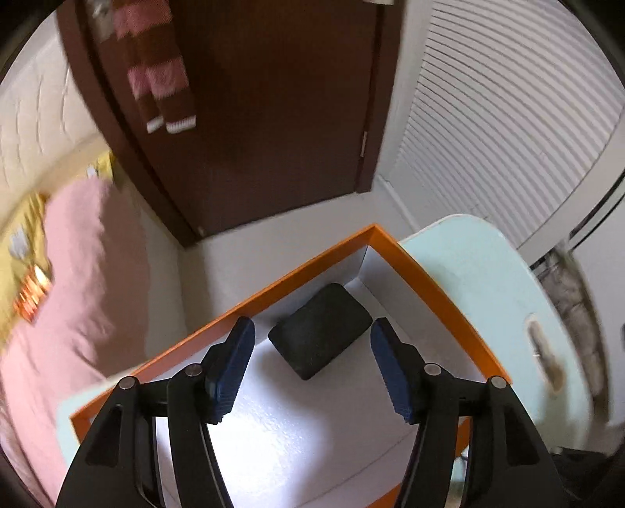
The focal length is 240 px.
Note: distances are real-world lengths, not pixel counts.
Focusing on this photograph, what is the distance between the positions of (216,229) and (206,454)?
911 mm

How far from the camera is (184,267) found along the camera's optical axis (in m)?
0.823

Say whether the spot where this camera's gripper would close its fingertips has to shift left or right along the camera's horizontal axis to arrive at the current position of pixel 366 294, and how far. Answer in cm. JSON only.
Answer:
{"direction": "right", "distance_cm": 4.2}

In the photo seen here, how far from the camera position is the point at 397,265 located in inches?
5.48

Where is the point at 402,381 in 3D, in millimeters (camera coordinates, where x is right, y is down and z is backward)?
(32, 41, -72)

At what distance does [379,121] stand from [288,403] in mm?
798

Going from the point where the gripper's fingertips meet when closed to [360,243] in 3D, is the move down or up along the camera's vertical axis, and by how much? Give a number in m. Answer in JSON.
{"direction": "up", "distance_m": 0.046}

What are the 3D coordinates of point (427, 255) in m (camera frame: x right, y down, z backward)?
(0.108, -0.006, -0.205)

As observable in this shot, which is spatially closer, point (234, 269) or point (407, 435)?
point (407, 435)

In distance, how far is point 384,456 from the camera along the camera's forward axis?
0.124 metres

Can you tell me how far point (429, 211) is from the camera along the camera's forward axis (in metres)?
0.695

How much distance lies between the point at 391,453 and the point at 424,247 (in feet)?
0.590

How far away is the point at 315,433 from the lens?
0.445 ft

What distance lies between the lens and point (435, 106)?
0.482 meters

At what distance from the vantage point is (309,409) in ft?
0.473

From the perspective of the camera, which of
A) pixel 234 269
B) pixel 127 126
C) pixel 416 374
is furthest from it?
pixel 234 269

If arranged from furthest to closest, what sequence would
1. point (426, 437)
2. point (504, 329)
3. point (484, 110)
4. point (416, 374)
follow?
point (484, 110)
point (504, 329)
point (416, 374)
point (426, 437)

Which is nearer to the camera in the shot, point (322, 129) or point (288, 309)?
point (288, 309)

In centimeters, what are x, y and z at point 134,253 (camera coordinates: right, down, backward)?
(-44.4, -2.3, -48.8)

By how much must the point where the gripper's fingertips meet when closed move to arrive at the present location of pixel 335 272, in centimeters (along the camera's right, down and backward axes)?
(1.6, -2.8, -2.5)

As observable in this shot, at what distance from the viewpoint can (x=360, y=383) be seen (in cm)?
15.2

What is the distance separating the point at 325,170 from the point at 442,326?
2.562 ft

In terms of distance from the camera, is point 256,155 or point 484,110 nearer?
point 484,110

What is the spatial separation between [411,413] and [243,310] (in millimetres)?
93

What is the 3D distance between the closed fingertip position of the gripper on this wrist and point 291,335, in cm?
2.8

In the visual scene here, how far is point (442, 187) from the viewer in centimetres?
59.7

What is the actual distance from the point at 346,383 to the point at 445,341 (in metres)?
0.073
